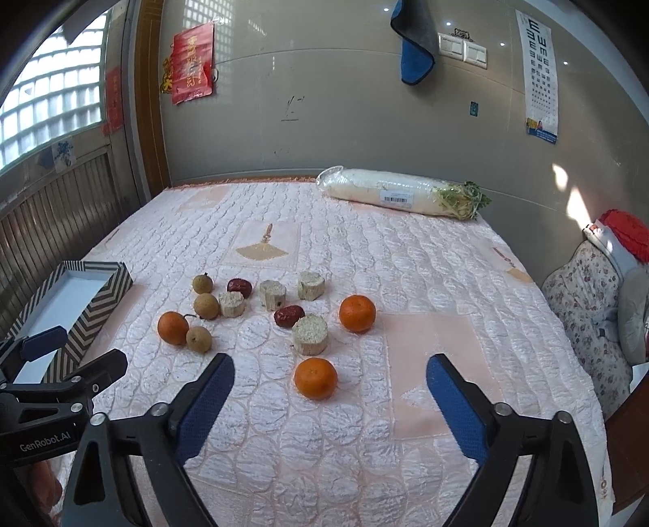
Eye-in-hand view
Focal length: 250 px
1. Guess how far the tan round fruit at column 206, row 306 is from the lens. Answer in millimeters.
228
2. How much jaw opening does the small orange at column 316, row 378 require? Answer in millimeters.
32
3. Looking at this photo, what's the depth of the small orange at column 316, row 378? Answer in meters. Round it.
0.17
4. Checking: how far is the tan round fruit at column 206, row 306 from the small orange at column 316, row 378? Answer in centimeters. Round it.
13
